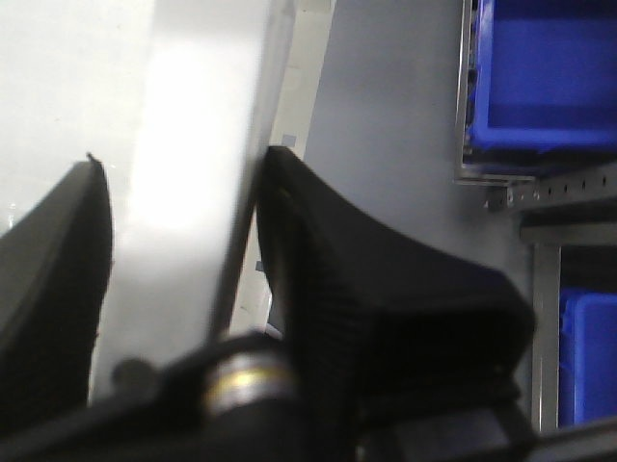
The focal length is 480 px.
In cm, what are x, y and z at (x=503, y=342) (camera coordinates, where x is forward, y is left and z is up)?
(6.4, -2.6, -1.7)

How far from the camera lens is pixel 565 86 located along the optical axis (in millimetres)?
882

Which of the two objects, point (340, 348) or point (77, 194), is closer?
point (340, 348)

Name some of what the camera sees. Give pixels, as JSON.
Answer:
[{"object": "metal rack", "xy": [564, 187]}]

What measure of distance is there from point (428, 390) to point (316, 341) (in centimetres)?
2.2

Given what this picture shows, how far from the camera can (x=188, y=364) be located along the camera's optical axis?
0.198ft

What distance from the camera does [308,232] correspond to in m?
0.086

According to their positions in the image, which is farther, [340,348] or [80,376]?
[80,376]

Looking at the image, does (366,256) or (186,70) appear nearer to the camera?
(366,256)

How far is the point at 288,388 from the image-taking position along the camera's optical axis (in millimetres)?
61

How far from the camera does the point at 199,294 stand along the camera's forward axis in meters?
0.097

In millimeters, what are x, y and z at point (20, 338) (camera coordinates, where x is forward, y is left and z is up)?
(65, 38, -17)

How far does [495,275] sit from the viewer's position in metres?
0.067

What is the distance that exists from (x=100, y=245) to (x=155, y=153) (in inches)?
1.07

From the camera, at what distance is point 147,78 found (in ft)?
0.316

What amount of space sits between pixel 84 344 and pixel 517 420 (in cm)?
7.9

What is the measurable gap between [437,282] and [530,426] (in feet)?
0.074

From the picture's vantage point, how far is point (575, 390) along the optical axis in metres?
0.762
